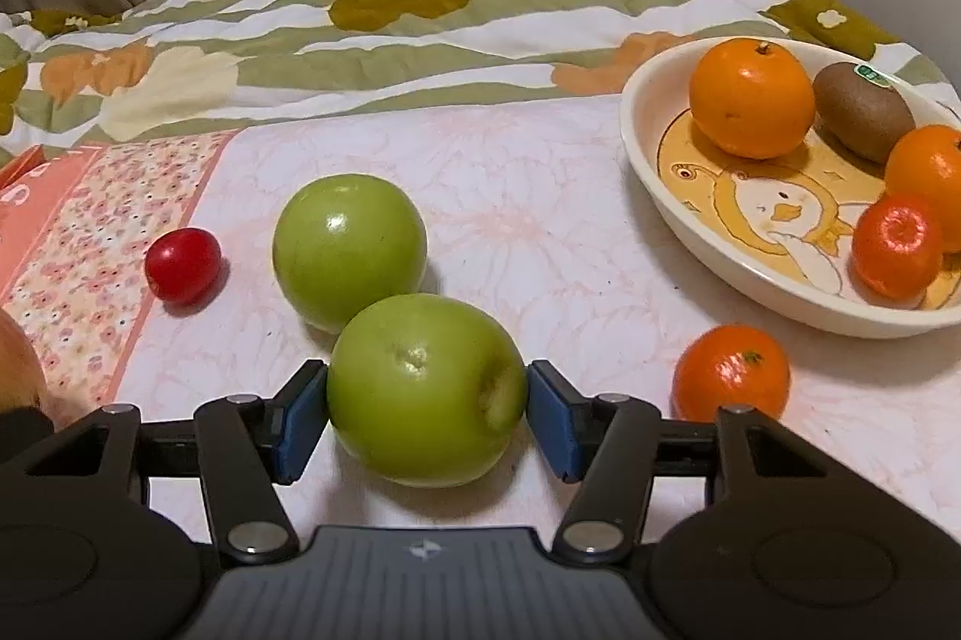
How far should the jaws open to grab the green apple @ column 425, row 389? In millimeters, please. Format: JSON
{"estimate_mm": 45}
the orange @ column 752, row 92 or the green apple @ column 425, row 389 nearer to camera
Format: JSON
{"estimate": "green apple"}
